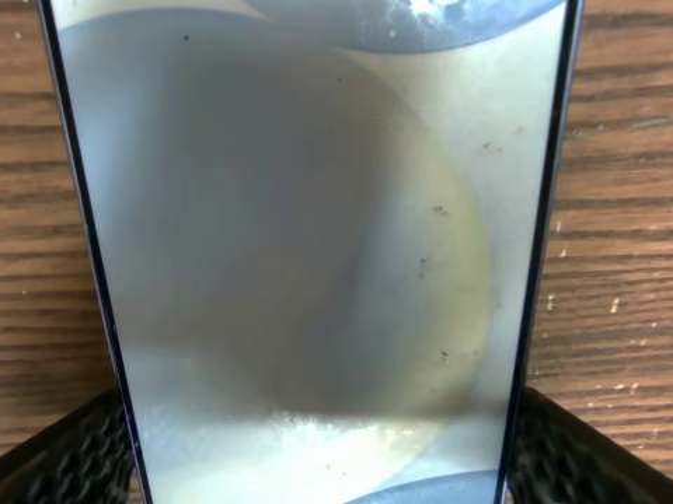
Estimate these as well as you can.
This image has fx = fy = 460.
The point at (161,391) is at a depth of 8.2 cm.
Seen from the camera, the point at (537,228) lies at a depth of 7.9 cm.
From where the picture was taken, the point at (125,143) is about 6.8 cm away.
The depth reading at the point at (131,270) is 7.4 cm.
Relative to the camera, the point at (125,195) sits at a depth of 7.0 cm.
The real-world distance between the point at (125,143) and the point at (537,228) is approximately 6.8 cm.
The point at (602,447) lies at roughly 7.1 cm from the camera.
